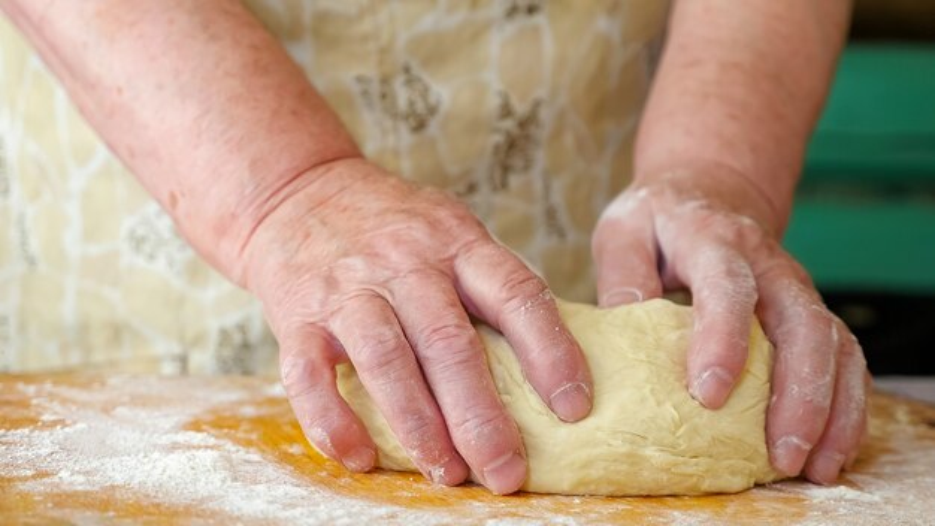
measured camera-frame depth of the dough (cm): 79.6
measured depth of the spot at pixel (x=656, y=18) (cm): 108.2
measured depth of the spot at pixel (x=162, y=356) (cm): 104.8
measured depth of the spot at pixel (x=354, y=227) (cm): 81.9
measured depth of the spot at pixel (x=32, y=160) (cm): 105.0
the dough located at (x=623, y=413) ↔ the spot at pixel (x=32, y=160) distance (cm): 41.3
